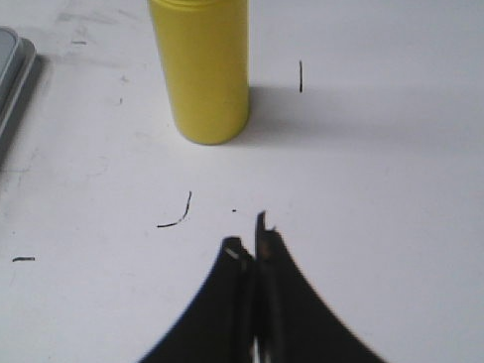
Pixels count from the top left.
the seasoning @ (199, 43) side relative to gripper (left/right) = Left.
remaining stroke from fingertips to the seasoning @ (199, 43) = 0.199 m.
